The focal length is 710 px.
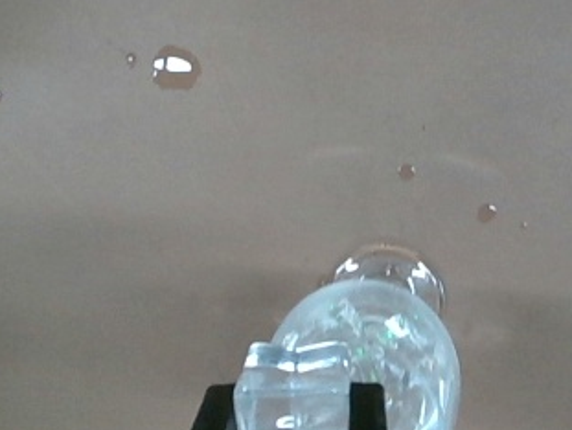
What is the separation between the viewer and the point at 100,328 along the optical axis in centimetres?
46.6

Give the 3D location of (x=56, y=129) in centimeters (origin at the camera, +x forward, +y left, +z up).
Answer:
(46.0, 14.5, 5.5)

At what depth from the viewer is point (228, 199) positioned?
441 millimetres

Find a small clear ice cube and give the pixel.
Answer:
(295, 421)

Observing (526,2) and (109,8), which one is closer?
(526,2)

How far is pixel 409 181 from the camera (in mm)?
418

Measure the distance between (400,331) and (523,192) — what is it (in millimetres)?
232

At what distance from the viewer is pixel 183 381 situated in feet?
1.501

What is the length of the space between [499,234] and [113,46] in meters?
0.263

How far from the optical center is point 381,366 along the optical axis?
0.201 meters

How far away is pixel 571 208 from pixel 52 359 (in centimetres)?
33.6

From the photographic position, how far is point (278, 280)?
1.441 feet

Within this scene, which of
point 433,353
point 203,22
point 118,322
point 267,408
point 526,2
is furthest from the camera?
point 118,322

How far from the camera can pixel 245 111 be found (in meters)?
0.434

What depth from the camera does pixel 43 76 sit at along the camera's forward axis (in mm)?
459

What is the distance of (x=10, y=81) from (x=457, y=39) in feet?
0.928

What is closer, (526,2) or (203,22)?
(526,2)

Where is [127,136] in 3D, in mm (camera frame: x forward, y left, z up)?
(451, 98, 49)
